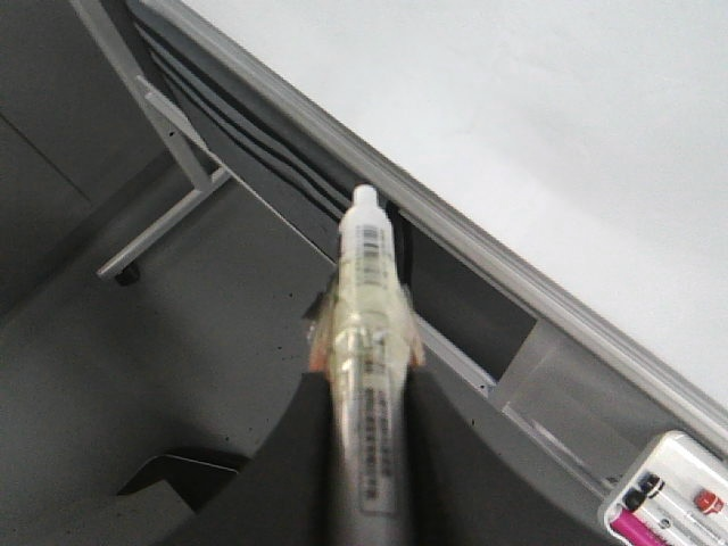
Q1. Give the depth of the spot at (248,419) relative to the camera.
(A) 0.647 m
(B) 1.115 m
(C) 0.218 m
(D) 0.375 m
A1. B

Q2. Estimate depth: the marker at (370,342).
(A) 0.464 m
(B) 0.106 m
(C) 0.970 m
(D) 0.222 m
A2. B

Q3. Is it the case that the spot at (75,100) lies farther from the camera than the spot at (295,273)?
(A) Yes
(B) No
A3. B

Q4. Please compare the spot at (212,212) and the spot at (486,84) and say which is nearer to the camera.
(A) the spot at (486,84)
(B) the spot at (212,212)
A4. A

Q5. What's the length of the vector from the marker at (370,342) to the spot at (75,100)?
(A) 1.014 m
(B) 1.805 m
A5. A

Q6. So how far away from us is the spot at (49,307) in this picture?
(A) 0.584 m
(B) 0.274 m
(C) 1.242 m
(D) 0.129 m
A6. C

